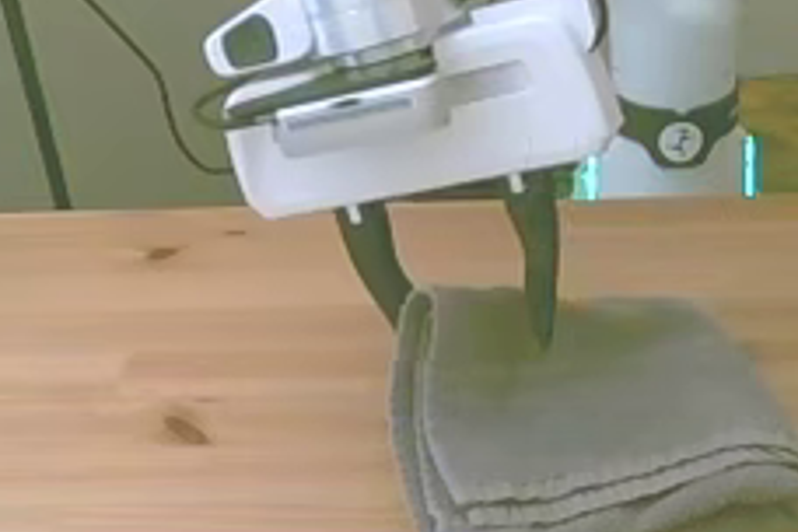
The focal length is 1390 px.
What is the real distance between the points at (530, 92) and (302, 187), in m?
0.135
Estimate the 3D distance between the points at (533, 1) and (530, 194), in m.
0.094
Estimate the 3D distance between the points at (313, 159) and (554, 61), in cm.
13.9
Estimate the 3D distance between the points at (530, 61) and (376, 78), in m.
0.074
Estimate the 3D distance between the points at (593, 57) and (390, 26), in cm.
9.7
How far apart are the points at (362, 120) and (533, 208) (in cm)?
9.5
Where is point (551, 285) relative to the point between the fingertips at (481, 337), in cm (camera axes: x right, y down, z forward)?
3.6, -2.8, -2.9
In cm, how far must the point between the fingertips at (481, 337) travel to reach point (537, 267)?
6.1
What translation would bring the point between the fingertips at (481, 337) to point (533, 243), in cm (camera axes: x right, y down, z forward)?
2.6, -4.8, -4.6
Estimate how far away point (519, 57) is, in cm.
65.0
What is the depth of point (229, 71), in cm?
68.2
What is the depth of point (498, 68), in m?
0.656
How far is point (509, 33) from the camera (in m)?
0.644
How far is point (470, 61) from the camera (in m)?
0.656
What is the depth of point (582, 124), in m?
0.651
